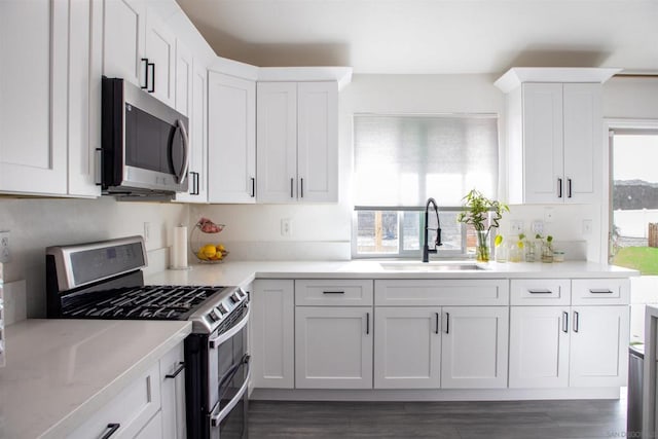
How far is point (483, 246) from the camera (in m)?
3.15
